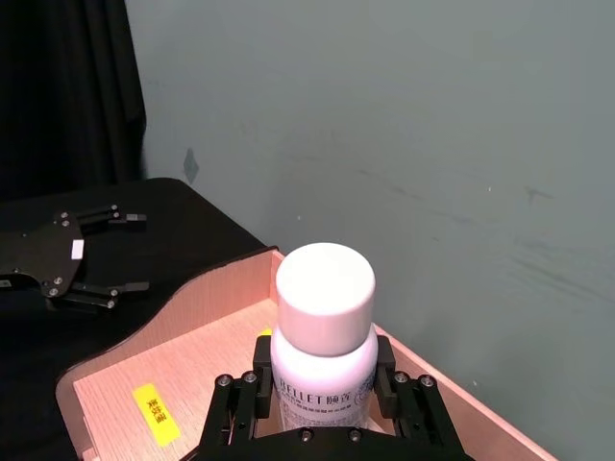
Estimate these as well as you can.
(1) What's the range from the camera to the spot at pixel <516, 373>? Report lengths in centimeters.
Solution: 34.6 cm.
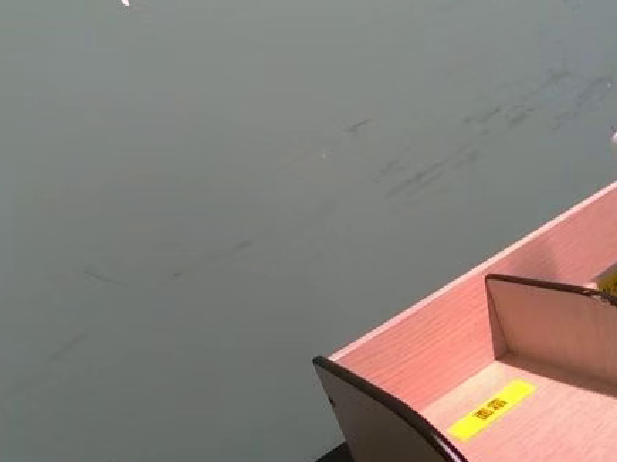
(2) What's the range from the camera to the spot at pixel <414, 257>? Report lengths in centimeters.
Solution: 43.6 cm.
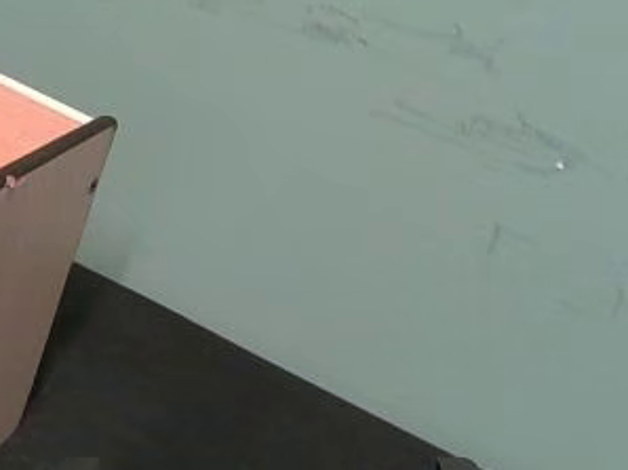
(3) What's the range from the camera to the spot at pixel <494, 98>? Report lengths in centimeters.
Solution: 37.8 cm.
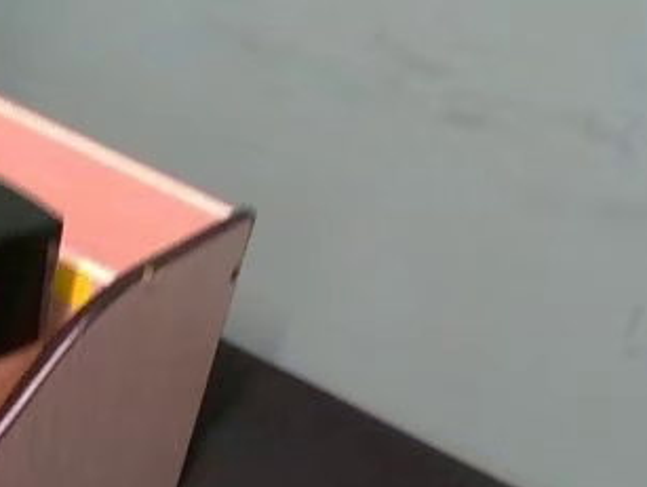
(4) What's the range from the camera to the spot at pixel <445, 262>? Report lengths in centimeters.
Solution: 41.8 cm.
